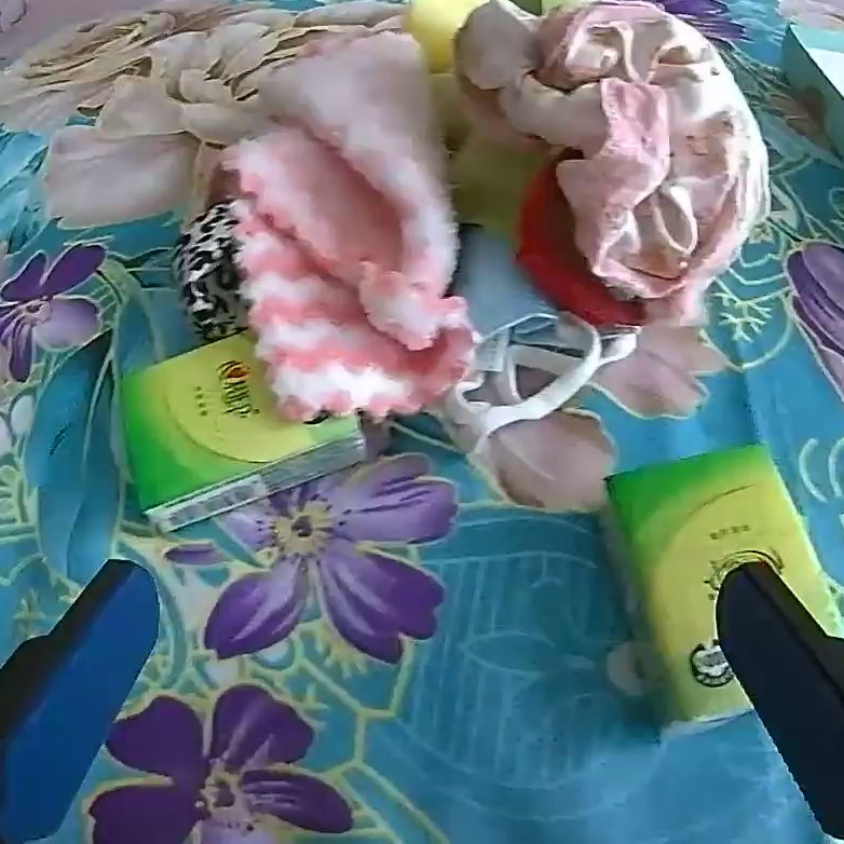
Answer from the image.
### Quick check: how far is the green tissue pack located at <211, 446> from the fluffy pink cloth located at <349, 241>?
7.1 cm

